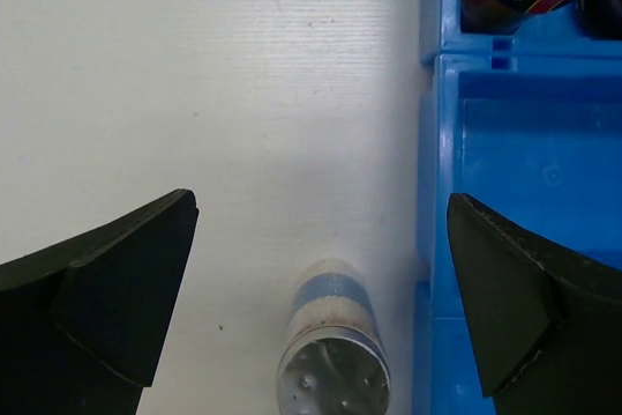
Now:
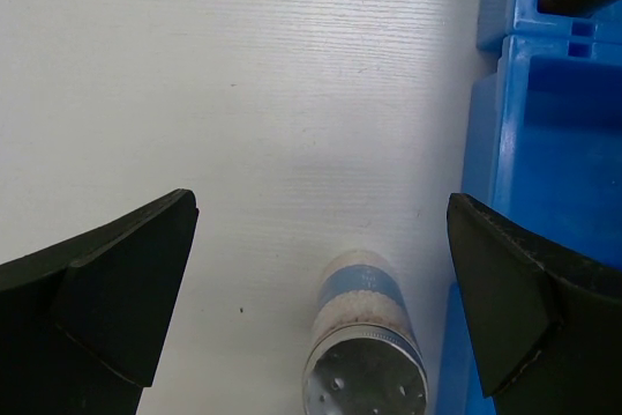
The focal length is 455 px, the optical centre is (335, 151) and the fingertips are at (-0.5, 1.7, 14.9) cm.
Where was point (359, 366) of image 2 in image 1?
[327, 364]
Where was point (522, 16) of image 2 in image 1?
[448, 37]
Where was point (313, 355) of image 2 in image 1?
[285, 357]
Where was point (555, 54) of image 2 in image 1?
[480, 69]
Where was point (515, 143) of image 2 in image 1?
[452, 150]
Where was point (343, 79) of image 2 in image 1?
[299, 101]
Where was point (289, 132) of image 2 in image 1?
[253, 154]
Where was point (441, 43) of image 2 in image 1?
[387, 61]
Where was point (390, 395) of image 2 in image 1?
[356, 387]
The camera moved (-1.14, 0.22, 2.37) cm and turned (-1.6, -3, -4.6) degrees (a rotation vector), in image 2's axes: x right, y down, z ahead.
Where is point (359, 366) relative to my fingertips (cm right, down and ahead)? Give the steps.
In image 1: (327, 364)
Lens distortion: small
Without the rotation = (327, 364) rotated by (1.6, 3, 4.6) degrees = (334, 348)
Disparity in x = 334 - 359 = -25 px
Pixels from centre = 334 - 335 = -1 px
Depth = (focal length * move right - pixels from centre * move ahead) / disparity = (455 * (-1.14) - (-1) * 2.37) / (-25) = (-518.7 - (-2.37)) / (-25) = -516.33 / (-25) = 20.7 cm
Right of the camera = (x - centre x) * depth / focal length = (359 - 335) * 20.7 / 455 = 1.1 cm
Down from the camera = (y - centre y) * depth / focal length = (366 - 151) * 20.7 / 455 = 9.8 cm
Offset = (right, down, depth) - fingertips = (1.1, 9.8, 20.7) - (-0.5, 1.7, 14.9) = (1.6, 8.1, 5.8) cm
Is that point where the fingertips would close? no
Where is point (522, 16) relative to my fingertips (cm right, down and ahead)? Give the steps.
In image 1: (448, 37)
Lens distortion: small
Without the rotation = (448, 37) rotated by (1.6, 3, 4.6) degrees = (484, 32)
Disparity in x = 484 - 522 = -38 px
Pixels from centre = 484 - 335 = 149 px
Depth = (focal length * move right - pixels from centre * move ahead) / disparity = (455 * (-1.14) - 149 * 2.37) / (-38) = (-518.7 - 353.13) / (-38) = -871.83 / (-38) = 22.9 cm
Right of the camera = (x - centre x) * depth / focal length = (522 - 335) * 22.9 / 455 = 9.4 cm
Down from the camera = (y - centre y) * depth / focal length = (16 - 151) * 22.9 / 455 = -6.8 cm
Offset = (right, down, depth) - fingertips = (9.4, -6.8, 22.9) - (-0.5, 1.7, 14.9) = (9.9, -8.5, 8.0) cm
Is that point where the fingertips would close? no
